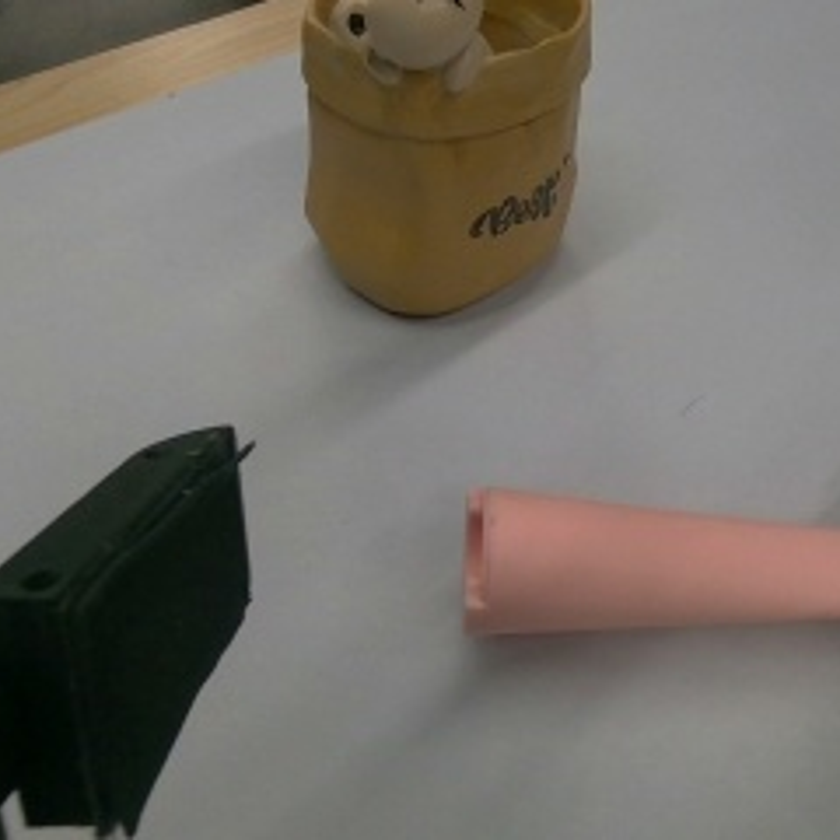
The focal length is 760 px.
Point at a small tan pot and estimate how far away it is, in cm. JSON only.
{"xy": [442, 173], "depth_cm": 19.7}
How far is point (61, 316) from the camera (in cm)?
23.3
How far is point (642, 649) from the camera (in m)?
0.17
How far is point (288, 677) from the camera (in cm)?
16.6
